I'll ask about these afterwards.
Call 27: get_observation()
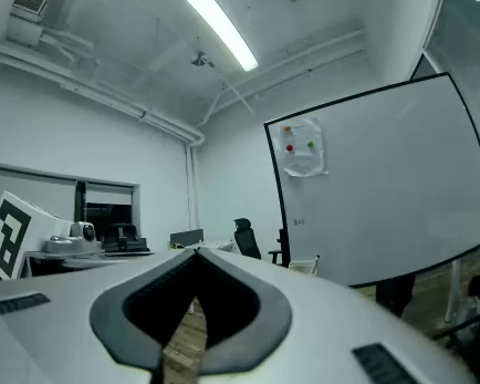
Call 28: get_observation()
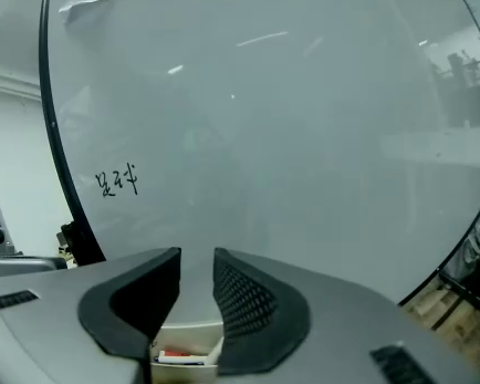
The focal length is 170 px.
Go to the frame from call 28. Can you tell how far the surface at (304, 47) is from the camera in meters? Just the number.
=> 0.12
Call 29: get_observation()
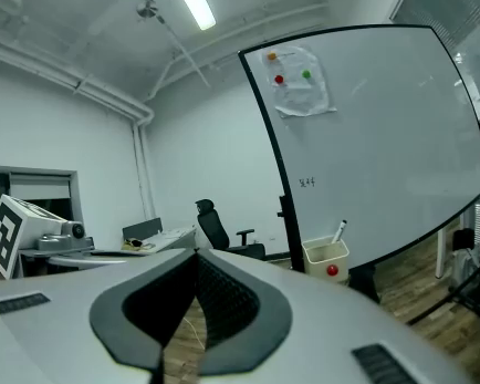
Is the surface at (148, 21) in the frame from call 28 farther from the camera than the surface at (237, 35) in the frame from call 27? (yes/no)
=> no
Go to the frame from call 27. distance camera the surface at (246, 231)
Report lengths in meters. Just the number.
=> 2.42
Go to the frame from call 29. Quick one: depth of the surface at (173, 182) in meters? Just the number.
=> 2.66
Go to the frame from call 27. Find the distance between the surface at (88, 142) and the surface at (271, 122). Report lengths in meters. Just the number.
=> 2.24
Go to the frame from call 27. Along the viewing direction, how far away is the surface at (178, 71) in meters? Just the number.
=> 2.21
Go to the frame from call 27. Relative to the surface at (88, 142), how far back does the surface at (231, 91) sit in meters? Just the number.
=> 1.41
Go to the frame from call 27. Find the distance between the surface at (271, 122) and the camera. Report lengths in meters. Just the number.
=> 0.90
